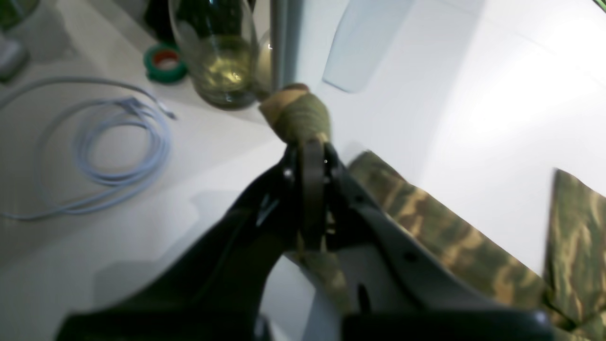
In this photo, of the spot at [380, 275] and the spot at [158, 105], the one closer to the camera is the spot at [380, 275].
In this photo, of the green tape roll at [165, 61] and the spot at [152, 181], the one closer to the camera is the spot at [152, 181].
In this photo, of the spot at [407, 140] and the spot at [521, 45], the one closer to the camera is the spot at [407, 140].
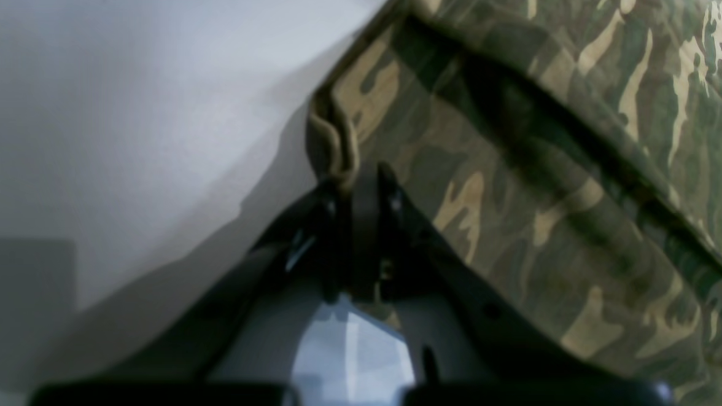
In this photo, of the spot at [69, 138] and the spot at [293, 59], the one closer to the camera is the spot at [69, 138].
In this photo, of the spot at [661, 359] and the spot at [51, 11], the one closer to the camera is the spot at [51, 11].
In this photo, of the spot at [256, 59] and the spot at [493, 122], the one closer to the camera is the spot at [256, 59].
